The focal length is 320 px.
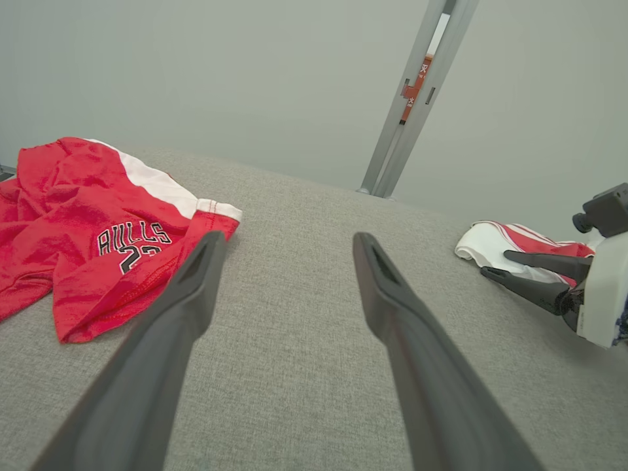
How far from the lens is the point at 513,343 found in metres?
0.285

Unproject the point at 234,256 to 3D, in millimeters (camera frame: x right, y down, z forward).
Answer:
(-70, 19, 279)

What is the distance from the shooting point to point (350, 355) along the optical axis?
9.16 inches

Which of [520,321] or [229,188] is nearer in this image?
[520,321]

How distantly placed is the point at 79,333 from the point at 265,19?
64.6cm

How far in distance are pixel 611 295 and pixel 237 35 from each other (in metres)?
0.690

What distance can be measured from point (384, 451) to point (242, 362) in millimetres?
98

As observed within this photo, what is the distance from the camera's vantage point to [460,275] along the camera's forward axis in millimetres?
346

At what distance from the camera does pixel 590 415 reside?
24.8 cm

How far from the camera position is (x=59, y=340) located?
0.577 ft

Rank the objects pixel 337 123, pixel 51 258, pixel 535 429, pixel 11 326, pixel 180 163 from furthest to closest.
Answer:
pixel 337 123 → pixel 180 163 → pixel 535 429 → pixel 51 258 → pixel 11 326

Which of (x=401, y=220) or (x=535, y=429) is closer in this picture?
(x=535, y=429)

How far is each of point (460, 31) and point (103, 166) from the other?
2.178ft

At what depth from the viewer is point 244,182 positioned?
40.0cm

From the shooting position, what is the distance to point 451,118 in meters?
0.705

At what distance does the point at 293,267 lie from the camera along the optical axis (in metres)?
0.286

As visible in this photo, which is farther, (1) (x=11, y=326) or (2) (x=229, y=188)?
(2) (x=229, y=188)

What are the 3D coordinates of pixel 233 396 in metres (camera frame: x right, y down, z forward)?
(-0.048, 0.097, 0.190)

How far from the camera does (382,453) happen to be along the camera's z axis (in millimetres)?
191

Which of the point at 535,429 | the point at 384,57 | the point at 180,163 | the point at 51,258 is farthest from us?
the point at 384,57

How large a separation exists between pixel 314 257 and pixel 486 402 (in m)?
0.247

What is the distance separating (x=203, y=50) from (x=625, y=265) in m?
0.722

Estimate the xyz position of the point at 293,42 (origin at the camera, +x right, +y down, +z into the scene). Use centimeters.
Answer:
(-4.1, -39.0, 62.7)
